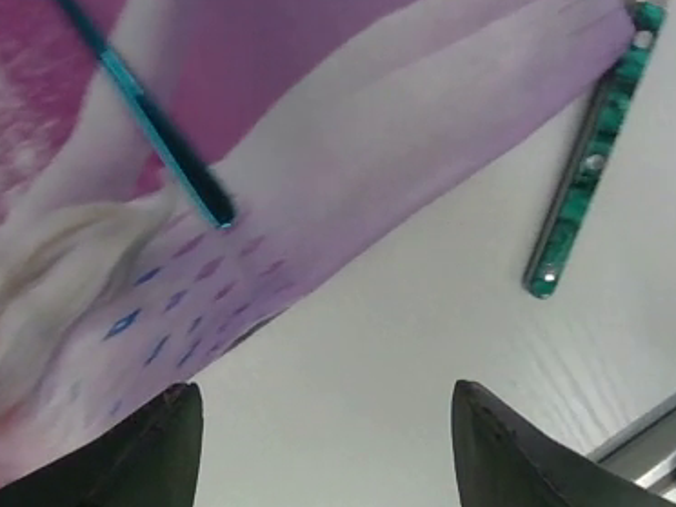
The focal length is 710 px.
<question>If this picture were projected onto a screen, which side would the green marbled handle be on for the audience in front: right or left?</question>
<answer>right</answer>
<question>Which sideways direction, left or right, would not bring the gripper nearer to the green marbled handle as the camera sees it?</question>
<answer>left</answer>
